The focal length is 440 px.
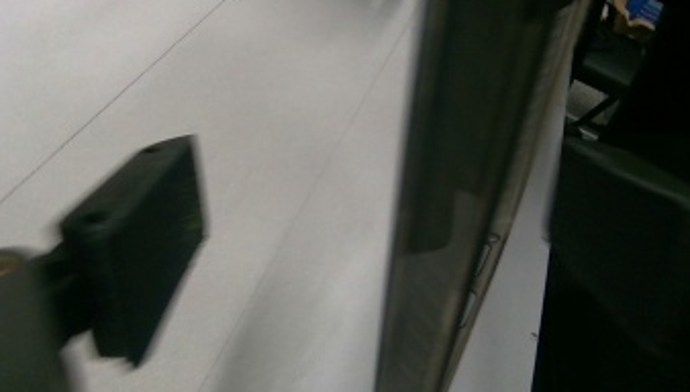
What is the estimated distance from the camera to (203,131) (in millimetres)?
189

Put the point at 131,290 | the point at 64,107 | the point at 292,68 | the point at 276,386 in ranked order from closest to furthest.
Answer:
the point at 131,290 → the point at 276,386 → the point at 64,107 → the point at 292,68

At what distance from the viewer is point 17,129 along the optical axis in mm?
169

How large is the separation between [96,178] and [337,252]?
95 mm

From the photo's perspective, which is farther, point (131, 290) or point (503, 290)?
point (503, 290)

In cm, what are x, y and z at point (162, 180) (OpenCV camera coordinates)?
(-3.4, -0.3, 8.3)

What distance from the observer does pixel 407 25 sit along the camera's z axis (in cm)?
26.7

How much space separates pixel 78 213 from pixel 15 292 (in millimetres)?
15

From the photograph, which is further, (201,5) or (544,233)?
(201,5)

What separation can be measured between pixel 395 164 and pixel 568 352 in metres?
0.110

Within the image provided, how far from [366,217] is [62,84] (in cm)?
13.8

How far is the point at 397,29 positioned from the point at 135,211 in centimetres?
22.5

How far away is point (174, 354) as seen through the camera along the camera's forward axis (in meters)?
0.141

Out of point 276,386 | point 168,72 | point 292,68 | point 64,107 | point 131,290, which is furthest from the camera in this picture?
point 292,68

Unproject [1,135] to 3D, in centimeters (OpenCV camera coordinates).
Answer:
(-12.9, -2.3, 16.6)

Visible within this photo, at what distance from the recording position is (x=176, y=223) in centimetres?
8.8

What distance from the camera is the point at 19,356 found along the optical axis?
0.170 feet

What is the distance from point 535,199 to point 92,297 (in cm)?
20.2

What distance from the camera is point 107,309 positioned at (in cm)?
7.0

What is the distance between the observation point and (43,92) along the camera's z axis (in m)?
0.180

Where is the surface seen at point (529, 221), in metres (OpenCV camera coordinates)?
(0.088, 0.012, 0.211)

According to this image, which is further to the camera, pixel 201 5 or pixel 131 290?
pixel 201 5

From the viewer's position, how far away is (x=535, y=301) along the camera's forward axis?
186 millimetres
